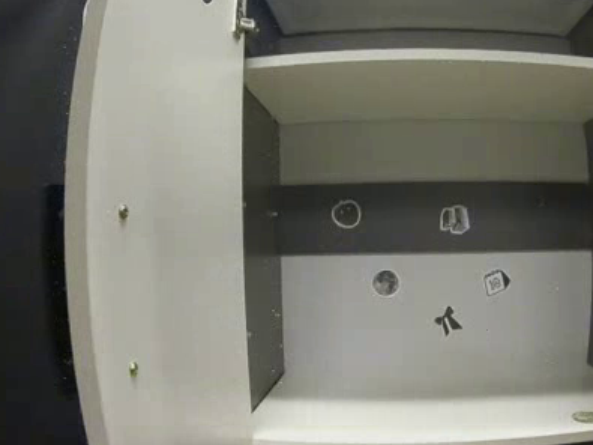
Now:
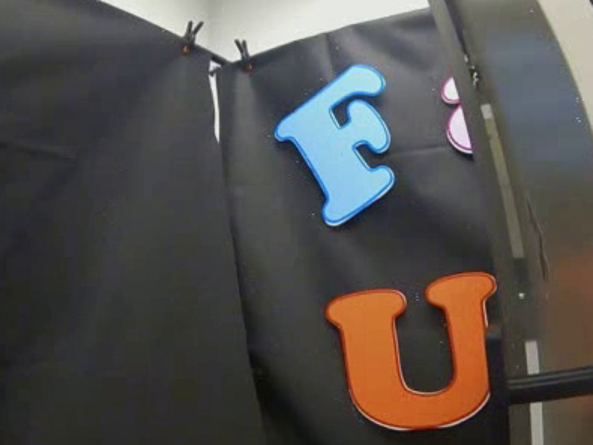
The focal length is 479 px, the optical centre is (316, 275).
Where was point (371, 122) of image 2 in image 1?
hidden
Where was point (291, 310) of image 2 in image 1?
hidden
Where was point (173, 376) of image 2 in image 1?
[4, 269]
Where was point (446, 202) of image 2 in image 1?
hidden
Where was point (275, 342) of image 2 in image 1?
hidden
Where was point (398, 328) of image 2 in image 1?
hidden
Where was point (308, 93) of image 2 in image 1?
hidden
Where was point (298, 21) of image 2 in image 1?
out of view
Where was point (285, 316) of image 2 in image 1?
hidden
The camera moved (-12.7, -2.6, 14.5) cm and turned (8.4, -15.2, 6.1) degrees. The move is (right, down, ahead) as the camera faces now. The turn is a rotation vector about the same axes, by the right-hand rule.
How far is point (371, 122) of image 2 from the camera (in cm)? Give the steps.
Same point in image 1: hidden, so can't triangulate
Depth ~ 92.3 cm
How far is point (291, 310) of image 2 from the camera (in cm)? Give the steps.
Same point in image 1: hidden, so can't triangulate
Depth ~ 93.7 cm
